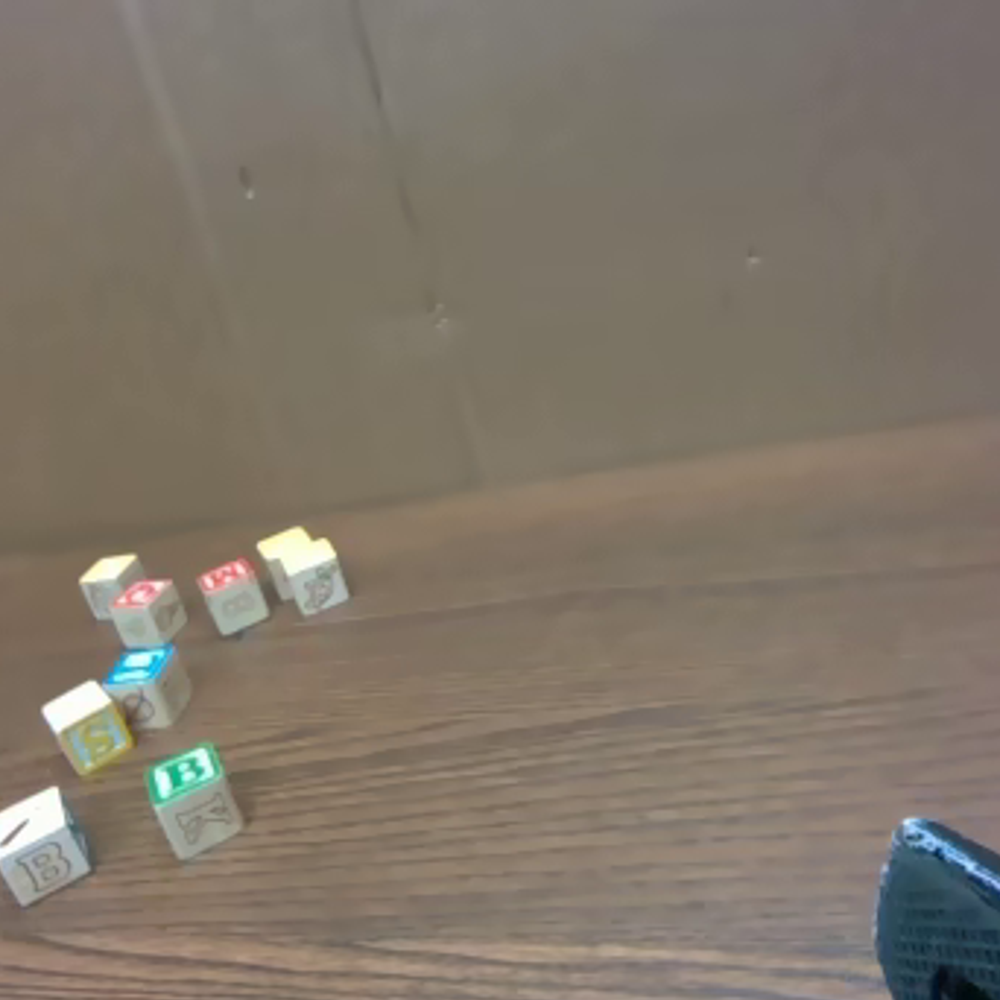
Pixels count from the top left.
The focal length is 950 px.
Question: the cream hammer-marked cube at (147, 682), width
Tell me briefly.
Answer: The real-world width of the cream hammer-marked cube at (147, 682) is close to 0.036 m.

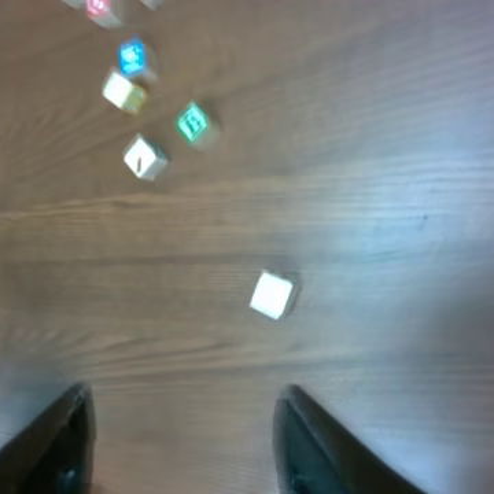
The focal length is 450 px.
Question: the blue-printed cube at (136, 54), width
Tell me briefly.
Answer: The real-world width of the blue-printed cube at (136, 54) is close to 0.038 m.

